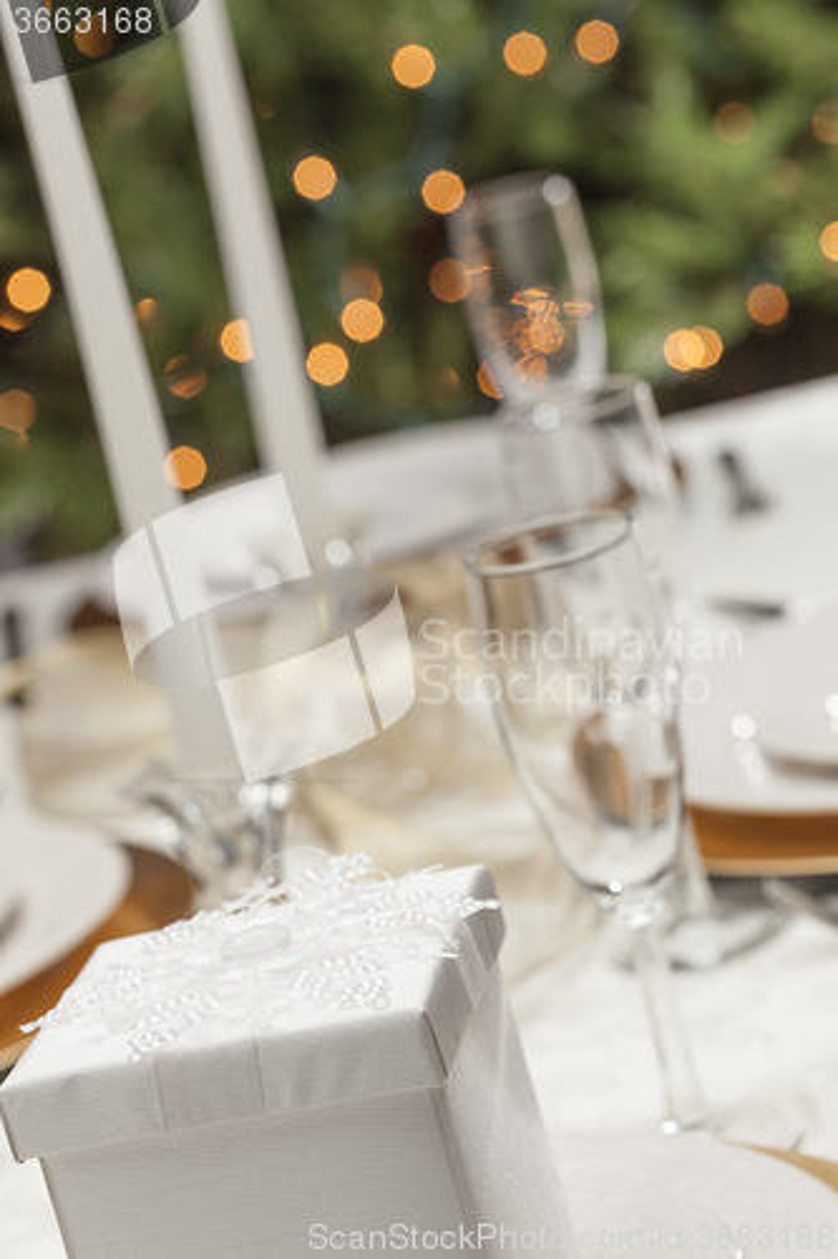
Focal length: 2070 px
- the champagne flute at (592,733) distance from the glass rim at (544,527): 2.6 inches
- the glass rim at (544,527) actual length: 2.1 inches
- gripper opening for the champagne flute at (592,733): 2.1 inches
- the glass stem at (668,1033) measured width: 0.4 inches
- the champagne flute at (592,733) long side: 7.6 inches
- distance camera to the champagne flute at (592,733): 25.4 inches
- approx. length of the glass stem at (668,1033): 2.5 inches
